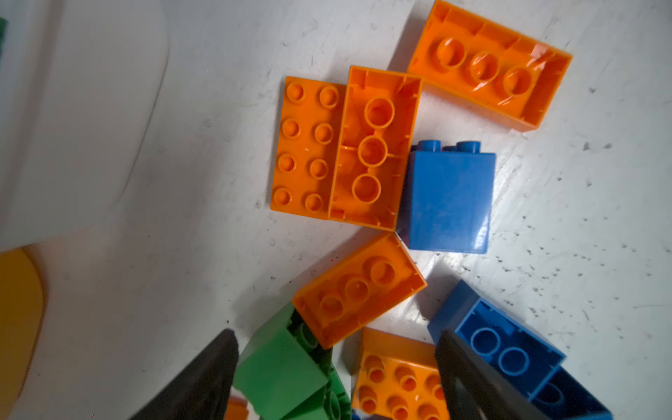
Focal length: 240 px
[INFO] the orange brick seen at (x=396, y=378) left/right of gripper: right
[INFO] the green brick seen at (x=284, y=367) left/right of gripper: left
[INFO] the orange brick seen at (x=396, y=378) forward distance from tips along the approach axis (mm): 8
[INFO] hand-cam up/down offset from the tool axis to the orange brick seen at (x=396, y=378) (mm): 39 down
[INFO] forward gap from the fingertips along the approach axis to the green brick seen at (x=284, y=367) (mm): 6
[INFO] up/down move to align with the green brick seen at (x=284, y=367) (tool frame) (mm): 25 down
